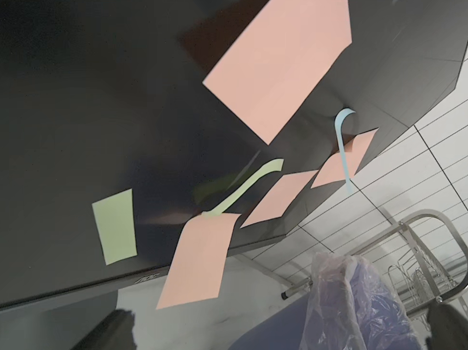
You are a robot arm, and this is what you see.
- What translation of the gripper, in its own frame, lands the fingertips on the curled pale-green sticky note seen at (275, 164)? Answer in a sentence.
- Shift 1.0 cm to the right, 5.3 cm down and 16.5 cm forward.
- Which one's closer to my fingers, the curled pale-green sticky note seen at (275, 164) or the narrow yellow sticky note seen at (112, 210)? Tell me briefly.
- closer: the narrow yellow sticky note
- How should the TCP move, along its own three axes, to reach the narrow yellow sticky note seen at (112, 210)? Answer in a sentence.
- The fingertips will meet the narrow yellow sticky note seen at (112, 210) after a gripper-frame move of 8.3 cm to the left, 2.6 cm down and 7.7 cm forward.
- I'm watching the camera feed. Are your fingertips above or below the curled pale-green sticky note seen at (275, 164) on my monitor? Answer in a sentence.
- The fingertips appear below the curled pale-green sticky note seen at (275, 164) in the picture.
